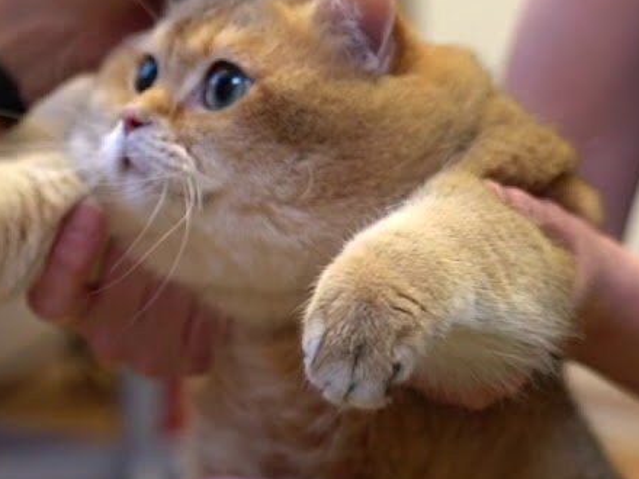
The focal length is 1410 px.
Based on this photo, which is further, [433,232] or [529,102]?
[529,102]

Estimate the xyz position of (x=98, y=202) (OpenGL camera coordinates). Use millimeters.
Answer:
(-147, 25, -932)

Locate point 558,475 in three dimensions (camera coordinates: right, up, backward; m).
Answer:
(0.16, -0.16, -0.96)

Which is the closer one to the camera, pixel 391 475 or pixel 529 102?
pixel 391 475

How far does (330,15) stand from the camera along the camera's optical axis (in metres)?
0.94

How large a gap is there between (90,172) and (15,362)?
2748 millimetres

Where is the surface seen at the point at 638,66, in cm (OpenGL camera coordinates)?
(27, 15, -126)

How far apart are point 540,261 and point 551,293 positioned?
2 cm

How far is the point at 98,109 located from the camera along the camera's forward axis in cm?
100

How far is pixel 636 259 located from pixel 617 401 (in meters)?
2.39

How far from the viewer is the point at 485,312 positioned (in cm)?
76

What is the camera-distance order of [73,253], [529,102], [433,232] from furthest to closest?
[529,102] → [73,253] → [433,232]

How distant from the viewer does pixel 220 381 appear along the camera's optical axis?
38.2 inches

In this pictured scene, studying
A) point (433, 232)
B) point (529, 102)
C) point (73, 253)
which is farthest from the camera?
point (529, 102)

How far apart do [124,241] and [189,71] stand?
12cm

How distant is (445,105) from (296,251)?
14cm

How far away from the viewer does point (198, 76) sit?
94 centimetres

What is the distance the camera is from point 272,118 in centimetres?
91

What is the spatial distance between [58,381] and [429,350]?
3018mm

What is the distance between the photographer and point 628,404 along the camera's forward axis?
10.8 feet

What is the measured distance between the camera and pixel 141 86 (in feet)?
3.24

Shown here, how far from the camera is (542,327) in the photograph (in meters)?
0.80
